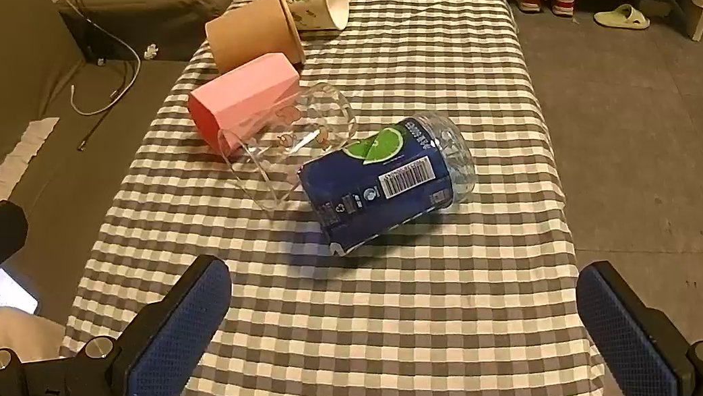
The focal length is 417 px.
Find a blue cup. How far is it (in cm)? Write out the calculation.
Pixel: (385, 183)
Endpoints: (316, 213), (465, 145)
Apparent span = √((465 − 316)² + (213 − 145)²) = 164 px
Actual span ≈ 10.8 cm
Distance = focal length × actual span / apparent span = 417 × 10.8 / 164 = 27.5 cm
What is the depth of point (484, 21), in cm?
49.1
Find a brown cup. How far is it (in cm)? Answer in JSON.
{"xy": [252, 35], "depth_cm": 38.0}
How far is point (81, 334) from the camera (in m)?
0.229
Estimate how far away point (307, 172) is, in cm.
26.4
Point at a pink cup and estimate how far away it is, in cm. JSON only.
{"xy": [241, 99], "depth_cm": 33.0}
